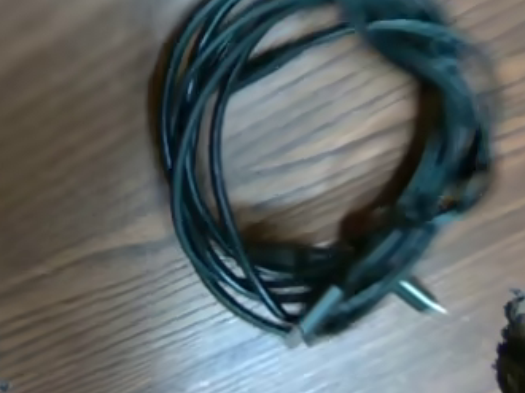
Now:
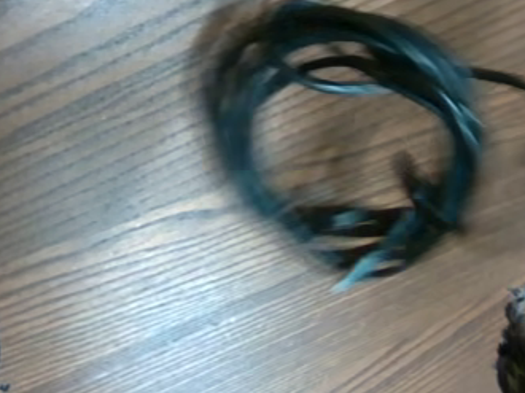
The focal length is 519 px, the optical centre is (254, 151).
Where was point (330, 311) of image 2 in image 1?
[349, 363]
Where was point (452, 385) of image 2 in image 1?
out of view
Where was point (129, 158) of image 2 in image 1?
[18, 186]
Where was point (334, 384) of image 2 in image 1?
out of view
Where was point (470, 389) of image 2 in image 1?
out of view
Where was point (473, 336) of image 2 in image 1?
out of view
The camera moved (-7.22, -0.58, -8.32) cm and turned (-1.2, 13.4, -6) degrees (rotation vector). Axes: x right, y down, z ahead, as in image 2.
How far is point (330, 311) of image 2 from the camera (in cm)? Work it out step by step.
In image 1: (349, 363)
Lens distortion: small
Without the rotation = (349, 363) rotated by (1.2, -13.4, 6) degrees = (205, 351)
Shift in x = 205 - 330 = -125 px
Pixels from centre = 205 - 254 = -49 px
Depth = (focal length * move right - pixels from centre * move ahead) / shift = (519 * (-7.22) - (-49) * (-8.32)) / (-125) = (-3747.18 - 407.68) / (-125) = -4154.86 / (-125) = 33.2 cm
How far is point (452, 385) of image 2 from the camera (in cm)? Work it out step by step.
In image 1: out of view, so can't triangulate
Depth by eye ≈ 41.0 cm
